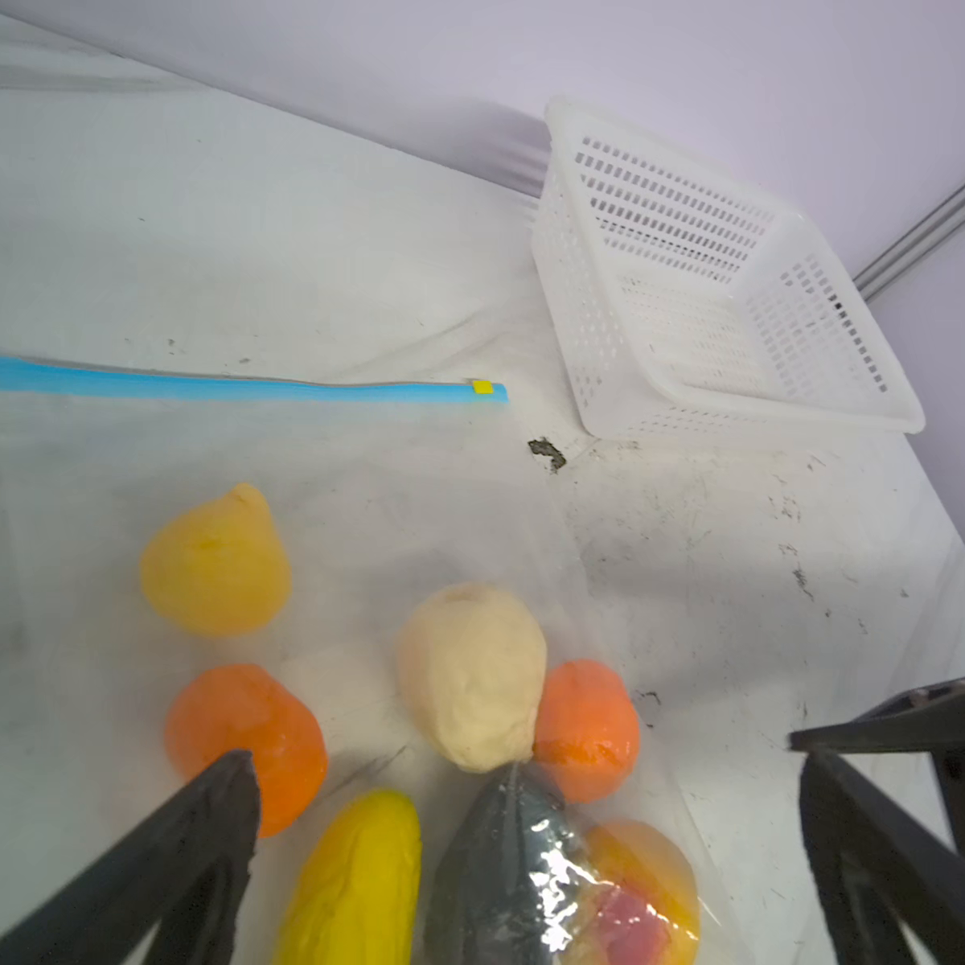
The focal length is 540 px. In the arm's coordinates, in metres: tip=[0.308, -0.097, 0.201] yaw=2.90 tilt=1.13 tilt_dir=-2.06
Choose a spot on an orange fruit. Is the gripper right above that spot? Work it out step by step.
Orange fruit: at (589, 721)
Spot straight below the gripper: (344, 837)
Error right in the picture: about 0.101 m
Error up in the picture: about 0.043 m
Picture right, in the arm's axes = (cos(yaw), sin(yaw)) = (cos(2.90), sin(2.90)) = (-0.971, 0.239)
Picture up, in the arm's axes = (-sin(yaw), cos(yaw)) = (-0.239, -0.971)
Move = error right * picture right + error up * picture up = 0.101 * (-0.971, 0.239) + 0.043 * (-0.239, -0.971) = (-0.108, -0.018) m
Goal = tip + move = (0.308, -0.097) + (-0.108, -0.018) = (0.200, -0.115) m
Length of the move = sqrt((-0.108)^2 + (-0.018)^2) = 0.109 m
Lined up (within 0.02 m)? 0.109 >= 0.02, so no
